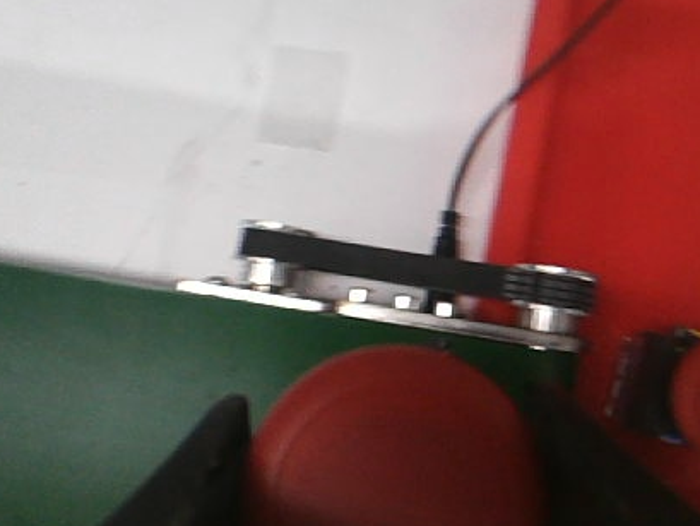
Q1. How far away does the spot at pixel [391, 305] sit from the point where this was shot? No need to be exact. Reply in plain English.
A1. It's 261 mm away.

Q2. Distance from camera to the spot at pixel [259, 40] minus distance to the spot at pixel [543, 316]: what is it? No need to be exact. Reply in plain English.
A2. The gap is 79 mm.

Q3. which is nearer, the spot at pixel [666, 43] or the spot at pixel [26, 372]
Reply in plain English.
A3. The nearer one is the spot at pixel [26, 372].

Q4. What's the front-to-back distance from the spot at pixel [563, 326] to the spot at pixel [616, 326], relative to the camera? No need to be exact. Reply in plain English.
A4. Roughly 69 mm farther from the camera.

